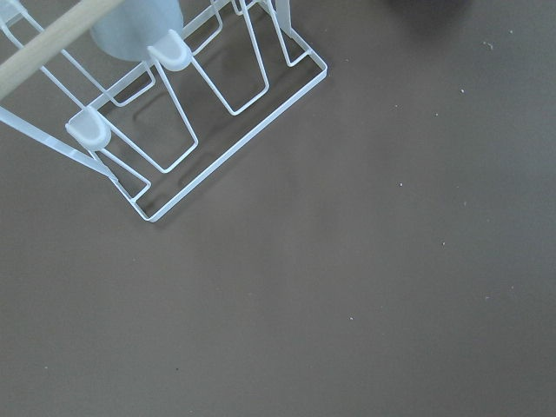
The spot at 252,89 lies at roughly 39.9 cm from the camera.
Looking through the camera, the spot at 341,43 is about 40.3 cm away.
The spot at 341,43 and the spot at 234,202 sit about 19.1 cm from each other.
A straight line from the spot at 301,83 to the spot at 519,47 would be 21.6 cm long.
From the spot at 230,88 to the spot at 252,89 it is 2.2 cm.
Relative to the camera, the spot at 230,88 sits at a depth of 40.1 cm.
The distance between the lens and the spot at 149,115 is 40.2 cm.
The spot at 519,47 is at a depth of 39.3 cm.
